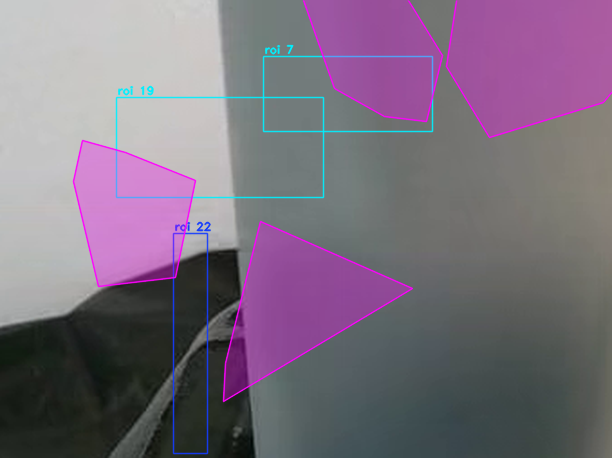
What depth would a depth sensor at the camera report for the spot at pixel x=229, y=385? Roughly 7.0 cm.
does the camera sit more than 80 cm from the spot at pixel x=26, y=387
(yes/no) No.
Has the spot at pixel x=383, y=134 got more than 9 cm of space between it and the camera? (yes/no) No.
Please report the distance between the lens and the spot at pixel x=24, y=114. Roughly 48.1 cm.
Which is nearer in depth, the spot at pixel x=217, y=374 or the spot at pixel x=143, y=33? The spot at pixel x=217, y=374.
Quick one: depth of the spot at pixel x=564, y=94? Roughly 4.8 cm.
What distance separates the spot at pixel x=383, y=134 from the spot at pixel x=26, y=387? Roughly 51.4 cm.
